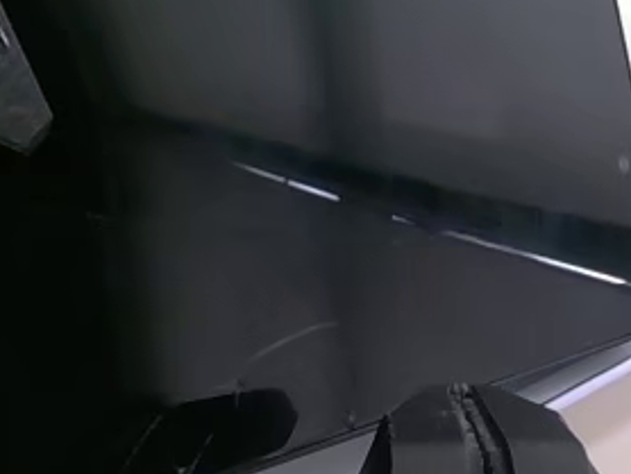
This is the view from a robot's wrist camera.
From the viewpoint of this shot, is pixel (482,422) under 6.8 in away? Answer: Yes.
From the viewpoint of this shot, is pixel (386,470) under 6.4 in away? Answer: Yes.
From the viewpoint of this shot, is pixel (416,425) under 1.7 in away? Answer: No.
From the viewpoint of this shot, is pixel (493,447) under 6 in away? Answer: Yes.
From the viewpoint of this shot, is pixel (253,441) under 7.5 in away? Answer: Yes.
From the viewpoint of this shot, is pixel (321,398) under 6 in away? Answer: Yes.
